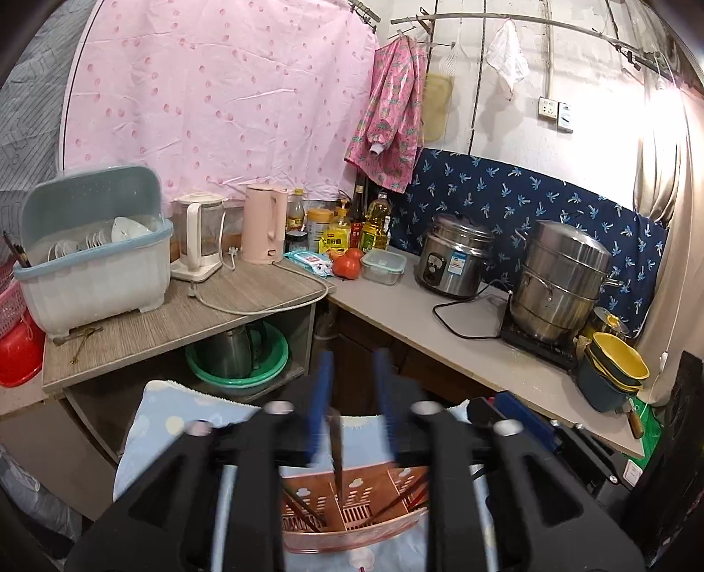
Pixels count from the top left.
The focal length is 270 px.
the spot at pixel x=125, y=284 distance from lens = 0.406m
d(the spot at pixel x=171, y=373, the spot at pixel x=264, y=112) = 0.896m
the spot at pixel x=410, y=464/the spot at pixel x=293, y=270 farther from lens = the spot at pixel x=293, y=270
